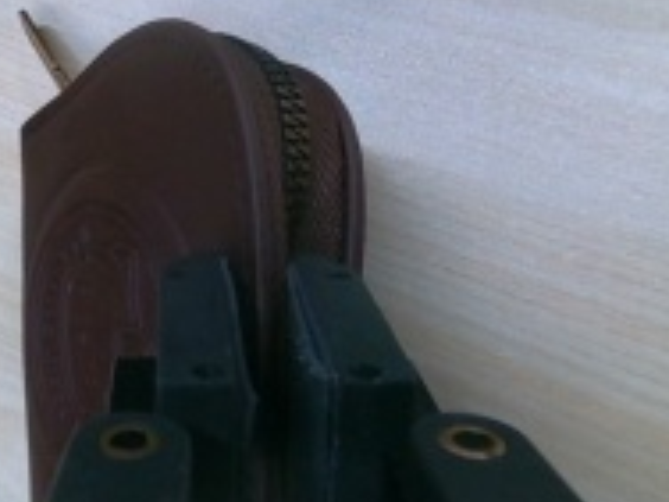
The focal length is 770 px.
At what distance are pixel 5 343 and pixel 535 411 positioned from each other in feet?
0.396

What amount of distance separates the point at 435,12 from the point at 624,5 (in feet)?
0.109

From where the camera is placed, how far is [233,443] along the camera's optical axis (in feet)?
0.256

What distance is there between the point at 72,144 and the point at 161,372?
9.4 cm

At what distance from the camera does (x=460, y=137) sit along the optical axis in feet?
0.527

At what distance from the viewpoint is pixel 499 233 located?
15.9 centimetres

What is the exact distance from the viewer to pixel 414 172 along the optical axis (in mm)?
162

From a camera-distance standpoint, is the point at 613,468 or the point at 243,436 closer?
the point at 243,436

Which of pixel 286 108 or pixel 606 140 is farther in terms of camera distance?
pixel 606 140

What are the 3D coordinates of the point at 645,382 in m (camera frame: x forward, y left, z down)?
(0.153, -0.055, 0.024)

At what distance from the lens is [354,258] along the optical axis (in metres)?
0.133

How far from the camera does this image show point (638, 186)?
0.507 feet

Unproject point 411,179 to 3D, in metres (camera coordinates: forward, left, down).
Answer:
(0.162, -0.014, -0.014)

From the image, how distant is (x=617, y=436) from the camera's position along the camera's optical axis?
154 mm

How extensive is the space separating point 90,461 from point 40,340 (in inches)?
4.17

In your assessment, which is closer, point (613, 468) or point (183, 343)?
point (183, 343)

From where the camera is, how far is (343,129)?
13.7 cm
